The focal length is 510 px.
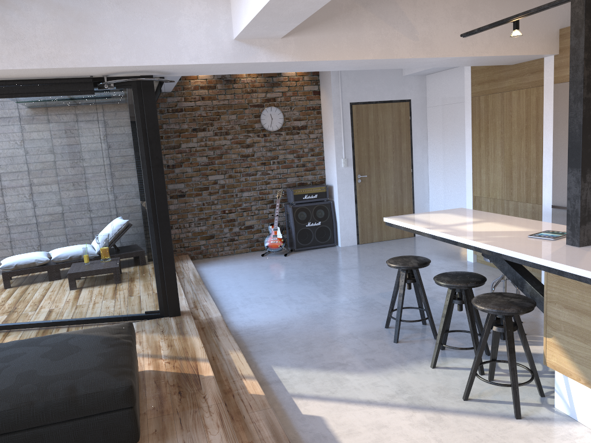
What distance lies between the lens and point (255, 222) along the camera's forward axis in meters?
7.78

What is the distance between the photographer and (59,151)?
14.0 ft

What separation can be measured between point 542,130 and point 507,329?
2.83 metres

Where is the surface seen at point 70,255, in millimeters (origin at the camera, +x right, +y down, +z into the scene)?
(-1949, 229, 4425)

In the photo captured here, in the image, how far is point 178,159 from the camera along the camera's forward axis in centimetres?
731

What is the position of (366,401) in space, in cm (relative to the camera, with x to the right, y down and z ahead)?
(45, 109, 322)

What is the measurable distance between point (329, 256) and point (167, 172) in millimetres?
2599

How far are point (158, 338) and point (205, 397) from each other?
113 centimetres

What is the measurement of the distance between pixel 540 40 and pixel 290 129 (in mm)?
3868

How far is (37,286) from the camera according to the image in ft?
14.7

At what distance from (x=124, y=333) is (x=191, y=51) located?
6.73 feet

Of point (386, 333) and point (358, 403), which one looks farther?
point (386, 333)

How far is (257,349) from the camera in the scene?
4161 mm

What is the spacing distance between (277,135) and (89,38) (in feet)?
14.2

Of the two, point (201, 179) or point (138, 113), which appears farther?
point (201, 179)

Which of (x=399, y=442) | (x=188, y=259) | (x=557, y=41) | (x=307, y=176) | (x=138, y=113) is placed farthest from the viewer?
(x=307, y=176)

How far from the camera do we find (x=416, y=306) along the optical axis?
491 centimetres

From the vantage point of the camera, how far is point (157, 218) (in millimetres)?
4329

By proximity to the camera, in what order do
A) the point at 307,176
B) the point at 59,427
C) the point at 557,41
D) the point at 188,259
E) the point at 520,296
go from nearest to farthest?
the point at 59,427 → the point at 520,296 → the point at 557,41 → the point at 188,259 → the point at 307,176

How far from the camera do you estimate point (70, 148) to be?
4267 mm

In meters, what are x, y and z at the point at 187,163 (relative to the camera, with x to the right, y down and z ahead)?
(-1.55, -0.95, 7.35)

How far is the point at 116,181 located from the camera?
432 centimetres

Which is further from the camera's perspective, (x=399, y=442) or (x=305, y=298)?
(x=305, y=298)
